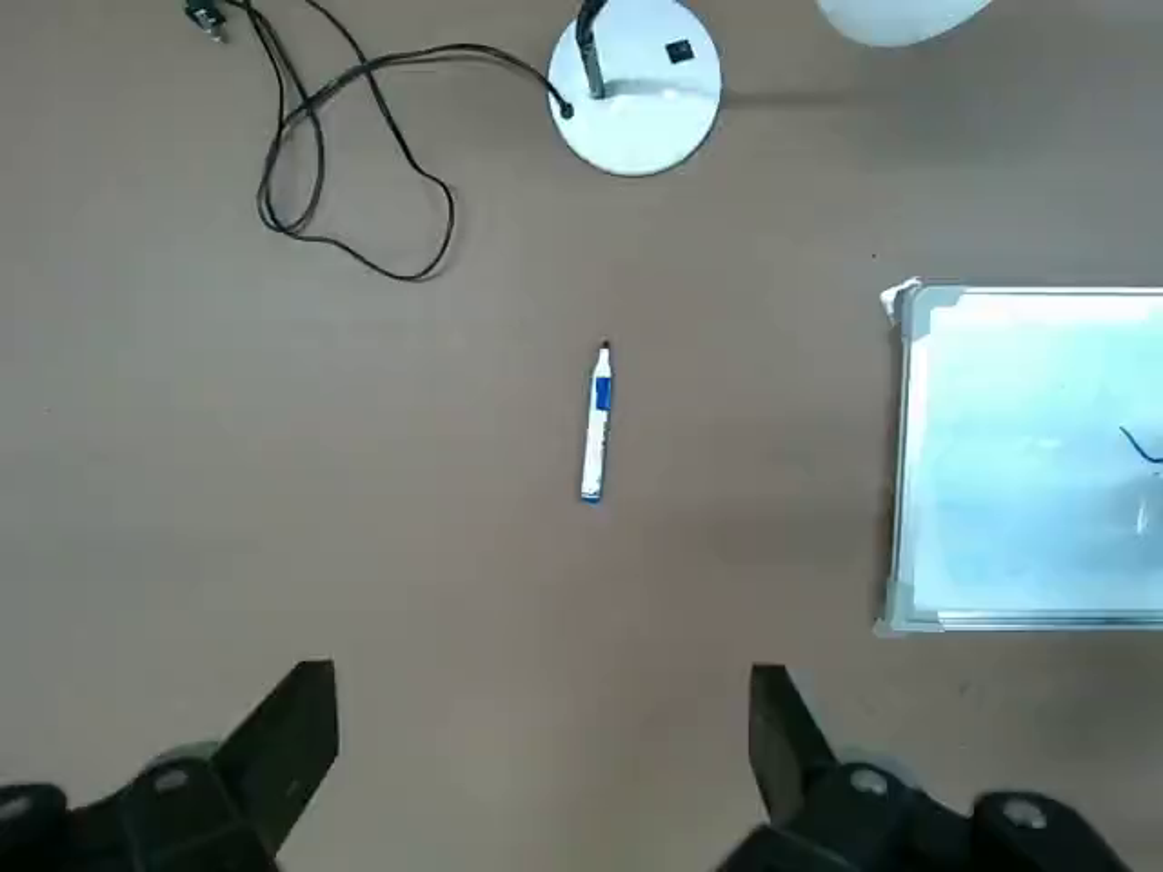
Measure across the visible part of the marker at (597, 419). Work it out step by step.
Physical size ≈ 13.9 cm
Endpoints: (590, 502), (605, 341)
Apparent size = √((605 - 590)² + (502 - 341)²) = 162 px
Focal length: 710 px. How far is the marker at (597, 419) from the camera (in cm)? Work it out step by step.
Depth = focal length · physical size / apparent size = 710 · 13.9 / 162 = 60.9 cm
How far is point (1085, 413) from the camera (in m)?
0.591
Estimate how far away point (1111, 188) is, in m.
0.581
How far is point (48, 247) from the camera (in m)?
0.596
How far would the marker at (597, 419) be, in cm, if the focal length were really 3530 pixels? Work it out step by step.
Depth = focal length · physical size / apparent size = 3530 · 13.9 / 162 = 302.9 cm
